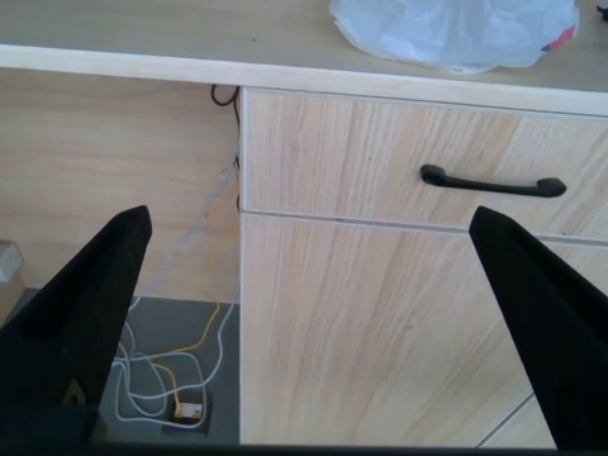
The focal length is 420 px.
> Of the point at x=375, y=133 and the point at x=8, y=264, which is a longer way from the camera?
point at x=8, y=264
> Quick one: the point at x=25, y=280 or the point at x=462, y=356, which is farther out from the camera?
point at x=25, y=280
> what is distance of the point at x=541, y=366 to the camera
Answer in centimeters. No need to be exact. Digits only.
10
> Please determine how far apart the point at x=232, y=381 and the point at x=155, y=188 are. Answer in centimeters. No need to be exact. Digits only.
55
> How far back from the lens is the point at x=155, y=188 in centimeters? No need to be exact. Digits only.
98
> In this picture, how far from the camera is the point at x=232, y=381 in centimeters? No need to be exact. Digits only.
110
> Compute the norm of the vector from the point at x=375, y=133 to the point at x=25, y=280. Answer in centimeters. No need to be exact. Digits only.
128
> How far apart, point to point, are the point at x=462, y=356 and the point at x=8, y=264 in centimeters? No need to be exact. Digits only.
114
